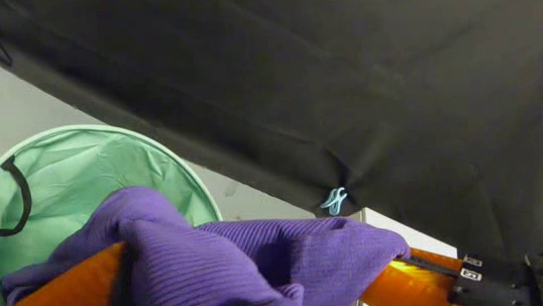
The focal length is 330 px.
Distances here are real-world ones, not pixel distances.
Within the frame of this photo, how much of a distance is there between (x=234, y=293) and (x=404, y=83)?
2.544ft

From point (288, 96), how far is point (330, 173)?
0.371m

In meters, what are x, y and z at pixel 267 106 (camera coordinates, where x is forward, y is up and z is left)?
(0.869, 0.141, 0.007)

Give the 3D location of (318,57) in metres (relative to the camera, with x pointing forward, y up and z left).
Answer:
(0.739, 0.250, -0.123)

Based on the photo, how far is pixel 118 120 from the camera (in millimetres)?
877

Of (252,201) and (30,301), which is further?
(252,201)

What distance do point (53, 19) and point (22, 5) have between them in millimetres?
101

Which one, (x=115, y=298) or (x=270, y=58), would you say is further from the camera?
(x=270, y=58)

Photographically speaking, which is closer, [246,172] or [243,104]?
[243,104]

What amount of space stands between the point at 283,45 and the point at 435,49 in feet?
1.259

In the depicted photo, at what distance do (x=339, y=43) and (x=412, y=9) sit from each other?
0.679 feet

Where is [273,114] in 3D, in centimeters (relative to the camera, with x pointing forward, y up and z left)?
(89.5, 11.9, -0.6)

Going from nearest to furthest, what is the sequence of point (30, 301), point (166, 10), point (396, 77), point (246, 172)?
point (30, 301), point (166, 10), point (396, 77), point (246, 172)

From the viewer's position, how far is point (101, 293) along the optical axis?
0.284ft

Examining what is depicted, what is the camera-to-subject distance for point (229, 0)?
1.977 ft

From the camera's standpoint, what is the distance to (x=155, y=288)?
0.094 m

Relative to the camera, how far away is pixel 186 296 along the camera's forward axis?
9.3 cm

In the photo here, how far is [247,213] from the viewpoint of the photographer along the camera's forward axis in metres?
1.071

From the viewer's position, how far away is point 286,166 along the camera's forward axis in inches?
42.43

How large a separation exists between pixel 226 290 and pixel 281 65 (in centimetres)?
71.8

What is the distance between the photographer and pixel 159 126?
937mm

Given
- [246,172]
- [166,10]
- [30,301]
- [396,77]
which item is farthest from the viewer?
[246,172]

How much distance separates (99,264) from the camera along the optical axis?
0.337 feet
